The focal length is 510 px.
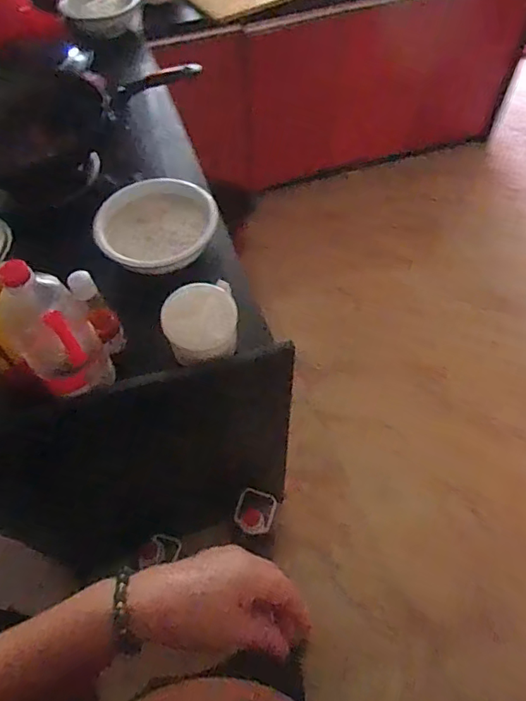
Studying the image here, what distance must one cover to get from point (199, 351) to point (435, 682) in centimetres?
115.5

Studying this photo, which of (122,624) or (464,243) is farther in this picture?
(464,243)

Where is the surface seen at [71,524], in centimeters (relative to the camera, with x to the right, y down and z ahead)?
(-37.8, 34.0, 101.7)

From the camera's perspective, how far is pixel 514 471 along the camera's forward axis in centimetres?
163.8

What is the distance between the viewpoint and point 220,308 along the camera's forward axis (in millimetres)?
791

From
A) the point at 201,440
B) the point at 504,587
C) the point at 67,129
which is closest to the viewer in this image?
the point at 67,129

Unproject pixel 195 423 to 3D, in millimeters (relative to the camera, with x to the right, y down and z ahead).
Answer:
(-158, 166, 1182)

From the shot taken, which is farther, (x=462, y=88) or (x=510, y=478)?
(x=462, y=88)

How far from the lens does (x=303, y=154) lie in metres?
2.08

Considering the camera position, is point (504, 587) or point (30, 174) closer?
point (30, 174)

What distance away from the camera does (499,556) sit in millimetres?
1460

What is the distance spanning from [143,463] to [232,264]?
0.48 meters

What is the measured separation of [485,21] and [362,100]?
523 millimetres

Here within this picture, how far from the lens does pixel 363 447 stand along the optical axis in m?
1.67

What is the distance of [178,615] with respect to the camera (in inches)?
14.85

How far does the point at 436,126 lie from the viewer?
2.13 m

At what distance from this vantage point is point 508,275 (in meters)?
1.96

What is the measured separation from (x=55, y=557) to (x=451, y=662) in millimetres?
1046

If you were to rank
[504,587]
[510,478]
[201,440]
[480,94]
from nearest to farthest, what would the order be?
[201,440] → [504,587] → [510,478] → [480,94]

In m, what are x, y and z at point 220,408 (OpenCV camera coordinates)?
(-0.103, 0.134, 1.214)

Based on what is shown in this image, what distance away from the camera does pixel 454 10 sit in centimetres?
183.1

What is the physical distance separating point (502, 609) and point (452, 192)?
147.8cm

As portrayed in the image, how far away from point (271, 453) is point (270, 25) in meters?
1.40
